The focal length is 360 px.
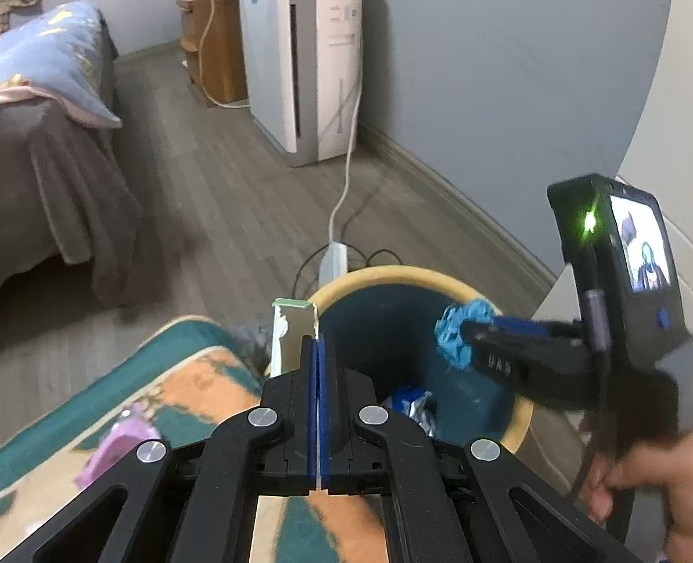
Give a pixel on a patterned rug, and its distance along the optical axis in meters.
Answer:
(180, 397), 0.322 meters

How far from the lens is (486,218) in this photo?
787 mm

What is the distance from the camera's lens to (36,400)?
0.49 metres

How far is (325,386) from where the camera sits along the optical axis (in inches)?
3.79

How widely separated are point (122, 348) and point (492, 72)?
3.048 feet

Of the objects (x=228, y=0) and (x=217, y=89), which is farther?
(x=217, y=89)

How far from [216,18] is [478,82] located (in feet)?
3.48

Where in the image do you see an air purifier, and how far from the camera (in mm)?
(301, 60), 777 mm

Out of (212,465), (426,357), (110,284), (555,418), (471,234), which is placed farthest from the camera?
(471,234)

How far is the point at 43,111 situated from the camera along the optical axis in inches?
15.44

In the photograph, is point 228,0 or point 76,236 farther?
point 228,0

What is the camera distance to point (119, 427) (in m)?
0.27

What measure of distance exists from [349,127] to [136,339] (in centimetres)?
82.0

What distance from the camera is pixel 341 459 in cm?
7.4

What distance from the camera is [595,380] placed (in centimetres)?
11.4

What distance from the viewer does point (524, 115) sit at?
1.907ft

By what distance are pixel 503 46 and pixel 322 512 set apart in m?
0.78

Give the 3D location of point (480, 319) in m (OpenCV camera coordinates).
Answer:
(0.105, 0.031, 0.265)

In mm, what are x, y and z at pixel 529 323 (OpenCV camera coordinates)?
(130, 31, 229)
